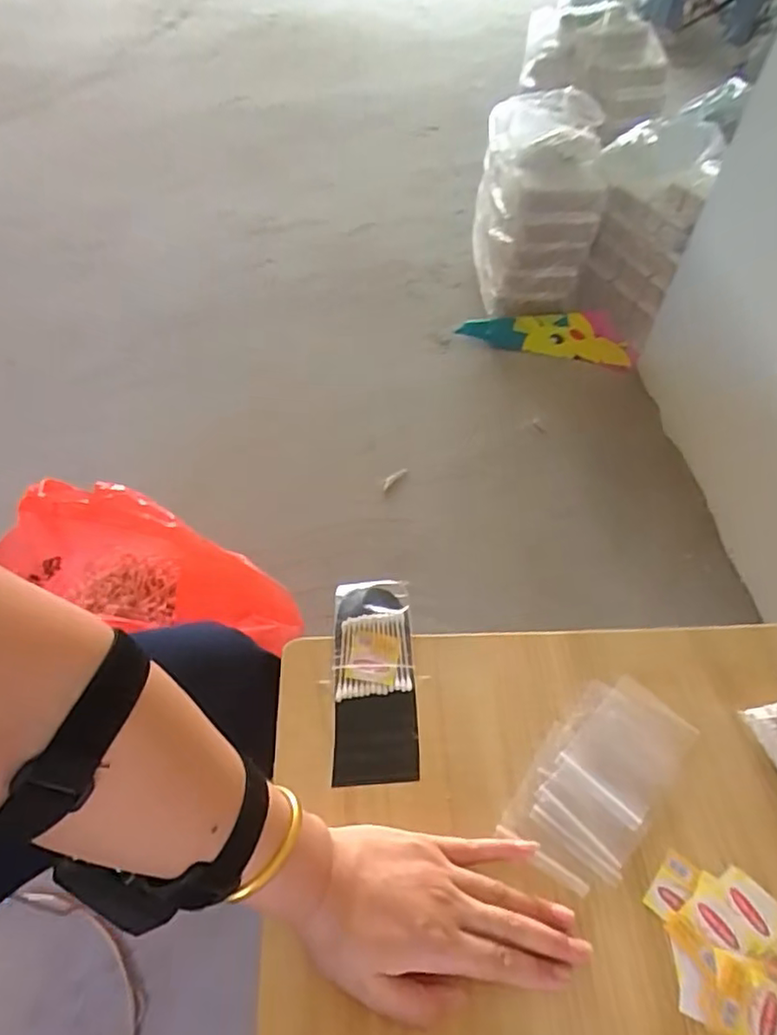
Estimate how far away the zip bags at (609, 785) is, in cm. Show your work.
Opposite edges: (648, 691), (547, 875)
Actual size ≈ 15.6 cm
Size in the image = √((648 - 547)² + (875 - 691)²) = 210 px
Focal length ≈ 620 px
Distance from the camera = focal length · actual size / size in the image = 620 · 15.6 / 210 = 46.1 cm
